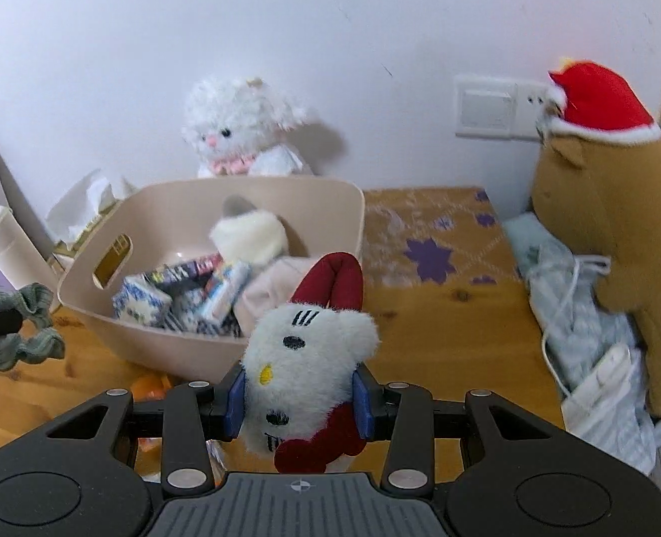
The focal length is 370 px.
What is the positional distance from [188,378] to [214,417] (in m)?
0.29

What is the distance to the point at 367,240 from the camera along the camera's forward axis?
0.49m

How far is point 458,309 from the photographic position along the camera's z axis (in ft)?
1.30

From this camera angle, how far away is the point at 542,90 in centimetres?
42.6

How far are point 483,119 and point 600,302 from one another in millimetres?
294

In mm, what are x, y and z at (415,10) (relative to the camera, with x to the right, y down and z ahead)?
(112, -319, 374)

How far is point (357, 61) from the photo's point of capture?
42.9 centimetres

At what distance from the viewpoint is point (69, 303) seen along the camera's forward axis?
315mm

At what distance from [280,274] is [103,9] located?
17.47 inches

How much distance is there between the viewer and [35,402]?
1.136ft

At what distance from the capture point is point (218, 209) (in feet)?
1.44

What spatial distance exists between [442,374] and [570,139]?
322 millimetres

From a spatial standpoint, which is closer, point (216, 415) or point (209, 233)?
point (216, 415)

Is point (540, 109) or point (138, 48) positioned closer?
point (138, 48)

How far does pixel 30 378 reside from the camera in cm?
37.2

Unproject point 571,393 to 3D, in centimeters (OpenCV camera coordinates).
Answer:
(27.5, 13.6, 34.1)

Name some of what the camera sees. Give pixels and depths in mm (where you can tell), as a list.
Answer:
- folded umbrella (573, 312): 370 mm
- red hat (606, 101)
- beige plastic bin (341, 211): 396 mm

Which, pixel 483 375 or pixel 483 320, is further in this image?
pixel 483 320
